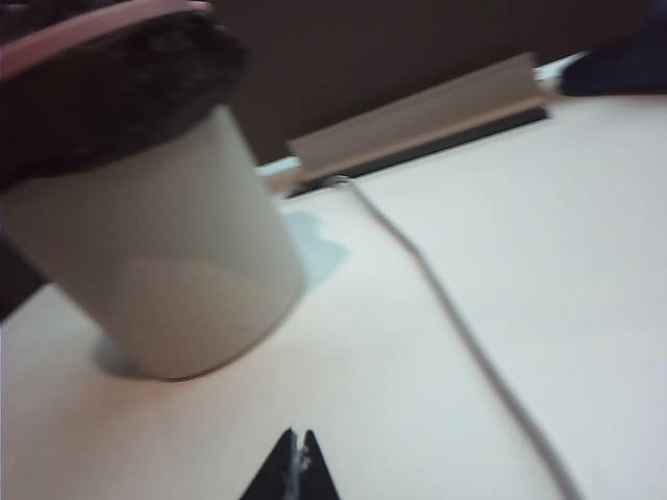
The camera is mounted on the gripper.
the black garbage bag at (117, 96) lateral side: left
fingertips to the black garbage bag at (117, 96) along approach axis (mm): 238
